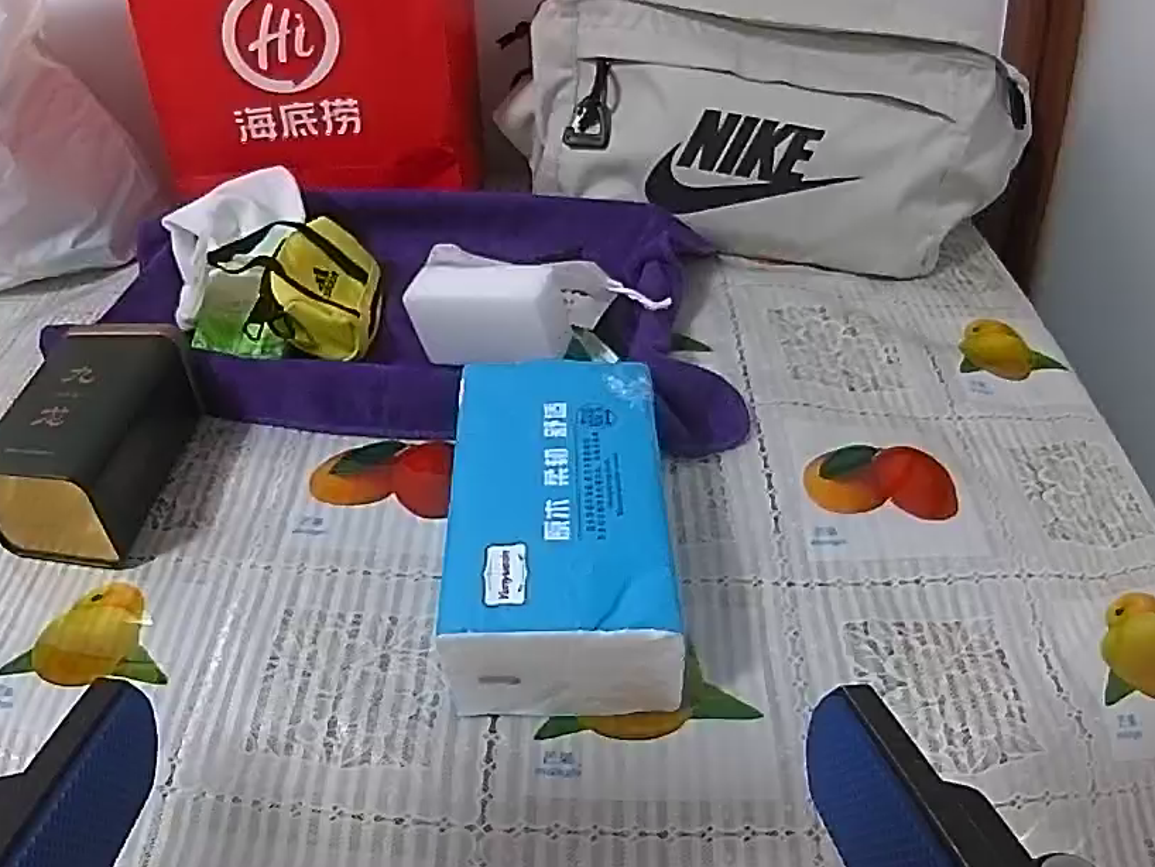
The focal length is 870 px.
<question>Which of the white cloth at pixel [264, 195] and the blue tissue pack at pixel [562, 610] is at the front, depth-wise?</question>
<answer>The blue tissue pack.</answer>
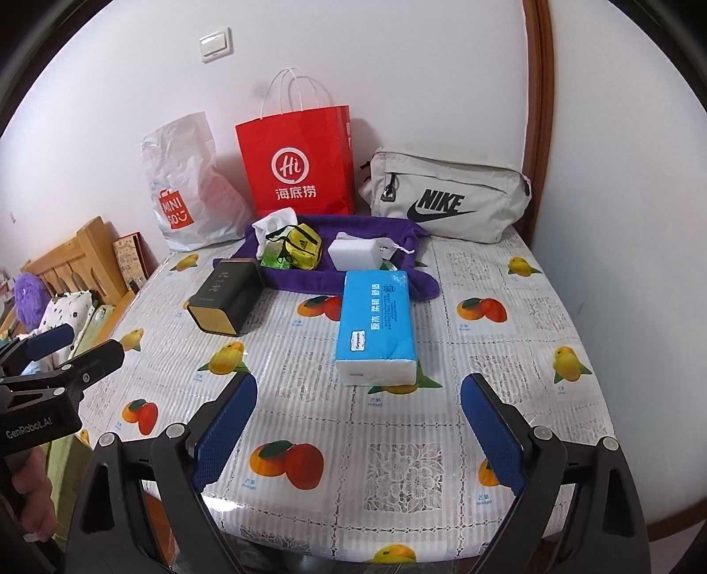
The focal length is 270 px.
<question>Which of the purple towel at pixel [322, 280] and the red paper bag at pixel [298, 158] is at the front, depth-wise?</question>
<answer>The purple towel.</answer>
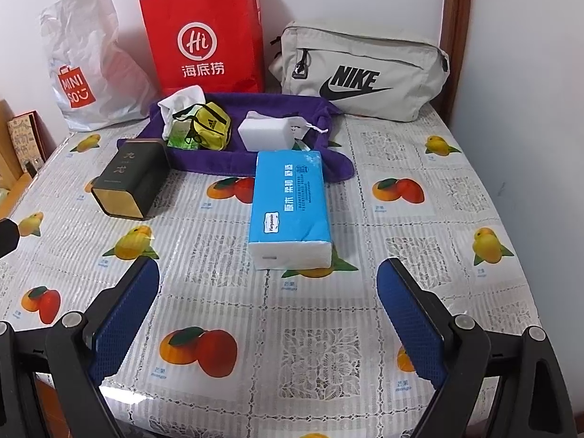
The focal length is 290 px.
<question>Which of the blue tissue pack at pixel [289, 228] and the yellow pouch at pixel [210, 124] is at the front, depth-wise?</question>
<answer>The blue tissue pack.</answer>
